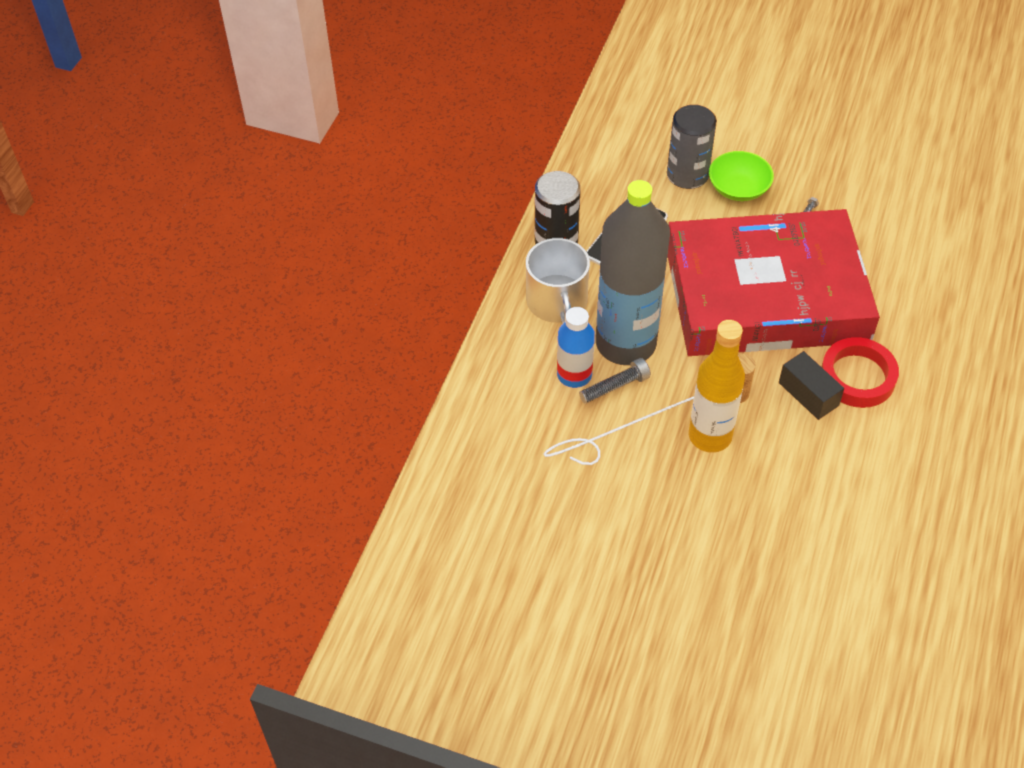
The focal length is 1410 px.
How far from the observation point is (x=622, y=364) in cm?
199.4

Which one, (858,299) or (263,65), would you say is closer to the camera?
(858,299)

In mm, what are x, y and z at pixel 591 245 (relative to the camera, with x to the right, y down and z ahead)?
(119, -208, 2118)

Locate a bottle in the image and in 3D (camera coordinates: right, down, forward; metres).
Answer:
(718,392), at (0.263, 0.011, 1.796)

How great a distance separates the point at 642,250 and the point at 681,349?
252 millimetres

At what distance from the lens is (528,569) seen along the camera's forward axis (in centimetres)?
180.6

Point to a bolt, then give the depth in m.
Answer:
(617,381), 1.951 m

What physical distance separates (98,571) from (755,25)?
5.379 feet

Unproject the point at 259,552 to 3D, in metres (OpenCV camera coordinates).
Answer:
(-0.509, 0.339, 2.846)

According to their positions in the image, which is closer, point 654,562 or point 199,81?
point 654,562

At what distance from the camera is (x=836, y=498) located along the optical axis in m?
1.863

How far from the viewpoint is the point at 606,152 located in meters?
2.242

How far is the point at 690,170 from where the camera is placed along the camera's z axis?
2156 mm

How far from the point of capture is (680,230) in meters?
2.064

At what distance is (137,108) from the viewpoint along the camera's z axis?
3.606 m

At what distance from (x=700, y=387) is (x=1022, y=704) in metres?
0.544

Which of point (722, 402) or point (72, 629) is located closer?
point (722, 402)

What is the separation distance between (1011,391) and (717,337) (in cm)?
49.5

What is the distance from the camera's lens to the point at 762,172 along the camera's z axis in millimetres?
2190
